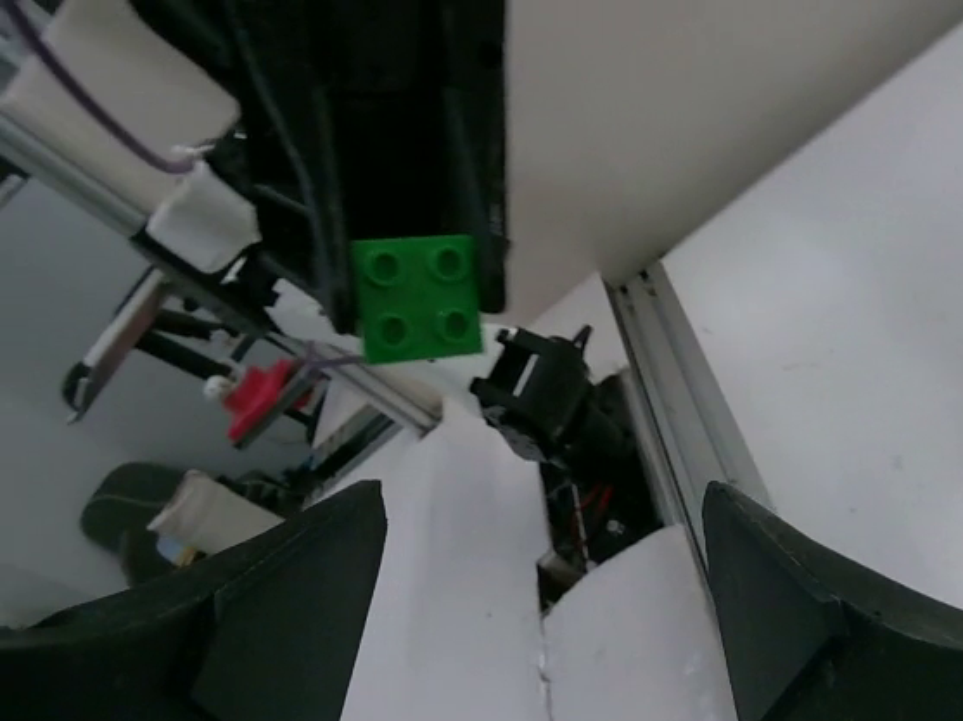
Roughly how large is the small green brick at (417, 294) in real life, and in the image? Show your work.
True span: about 3.2 cm
Edges: (411, 237), (424, 359)
Apparent span = sqrt((424 - 411)^2 + (359 - 237)^2) = 123 px
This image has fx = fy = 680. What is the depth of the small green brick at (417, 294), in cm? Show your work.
Distance from the camera = focal length * true span / apparent span = 680 * 3.2 / 123 = 17.7 cm
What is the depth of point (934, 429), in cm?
42.2
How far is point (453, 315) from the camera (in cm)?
18.2
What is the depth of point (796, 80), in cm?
70.0
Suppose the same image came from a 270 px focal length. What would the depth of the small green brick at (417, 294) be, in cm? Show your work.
Distance from the camera = focal length * true span / apparent span = 270 * 3.2 / 123 = 7.0 cm
